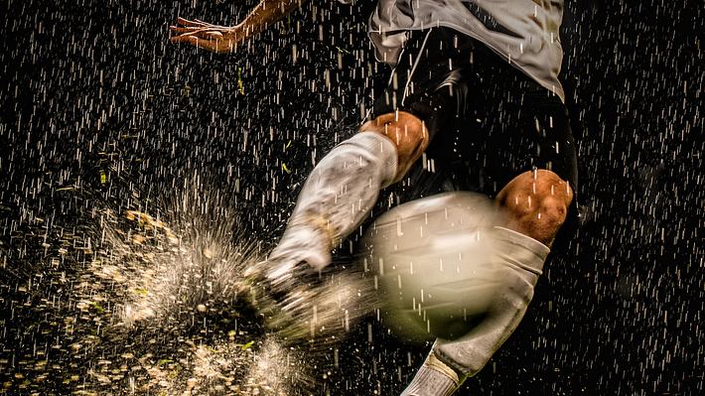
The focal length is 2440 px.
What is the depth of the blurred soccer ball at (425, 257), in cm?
412.6
